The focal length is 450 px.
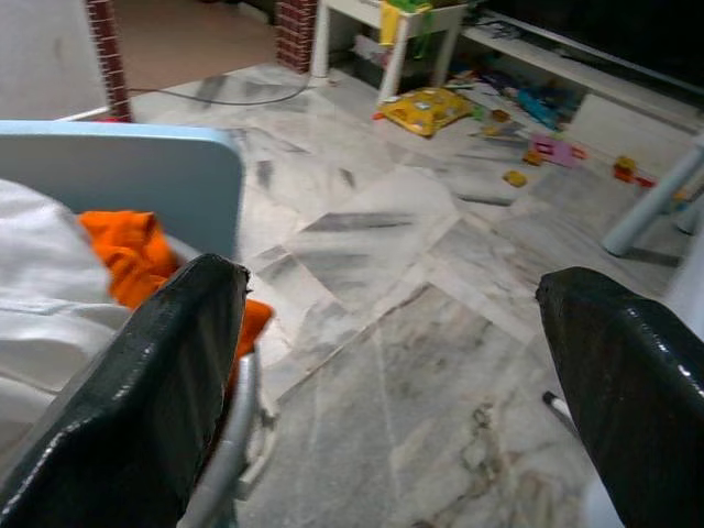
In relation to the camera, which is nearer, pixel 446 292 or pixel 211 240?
pixel 211 240

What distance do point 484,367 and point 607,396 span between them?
99.0cm

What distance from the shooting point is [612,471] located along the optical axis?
7.5 centimetres

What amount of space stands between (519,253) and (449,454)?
0.66 m

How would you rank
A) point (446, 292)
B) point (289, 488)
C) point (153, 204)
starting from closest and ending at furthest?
point (153, 204) < point (289, 488) < point (446, 292)

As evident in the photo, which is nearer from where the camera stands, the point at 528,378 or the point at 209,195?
the point at 209,195

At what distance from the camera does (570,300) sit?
0.09 metres

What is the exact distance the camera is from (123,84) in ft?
4.40

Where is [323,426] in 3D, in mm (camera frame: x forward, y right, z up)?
(864, -52, -320)

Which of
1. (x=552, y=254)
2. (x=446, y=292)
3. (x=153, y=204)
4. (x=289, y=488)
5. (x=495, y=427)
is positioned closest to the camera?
(x=153, y=204)

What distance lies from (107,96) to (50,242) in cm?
131.2

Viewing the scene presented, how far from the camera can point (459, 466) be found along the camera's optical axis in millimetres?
851

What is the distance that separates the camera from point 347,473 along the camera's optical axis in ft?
2.67

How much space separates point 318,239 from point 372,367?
15.93 inches

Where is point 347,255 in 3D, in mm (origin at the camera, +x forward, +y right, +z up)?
(1187, -10, 14)

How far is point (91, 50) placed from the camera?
123.5 centimetres

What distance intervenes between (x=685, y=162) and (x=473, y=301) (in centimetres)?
66.3

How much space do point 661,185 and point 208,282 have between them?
1434mm

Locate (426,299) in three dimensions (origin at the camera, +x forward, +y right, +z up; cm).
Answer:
(112.0, 19.0, -9.7)

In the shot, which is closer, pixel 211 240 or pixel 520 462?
pixel 211 240

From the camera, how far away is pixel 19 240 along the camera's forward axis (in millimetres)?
237

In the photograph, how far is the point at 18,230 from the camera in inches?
9.50

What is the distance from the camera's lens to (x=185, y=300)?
0.241 feet
